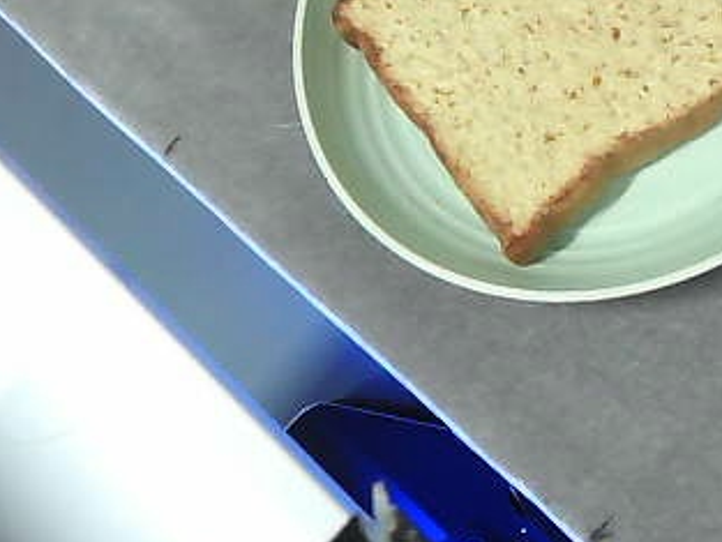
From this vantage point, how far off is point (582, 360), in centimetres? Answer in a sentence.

The range from the camera to point (582, 360) is 33.3 cm.

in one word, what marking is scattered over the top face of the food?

specks

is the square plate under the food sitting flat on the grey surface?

the plate is on the grey surface, but it's round, not square.

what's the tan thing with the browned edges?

it's a slice of bread.

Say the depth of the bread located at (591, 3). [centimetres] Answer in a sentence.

Seen from the camera, the bread located at (591, 3) lies at a depth of 34.3 cm.

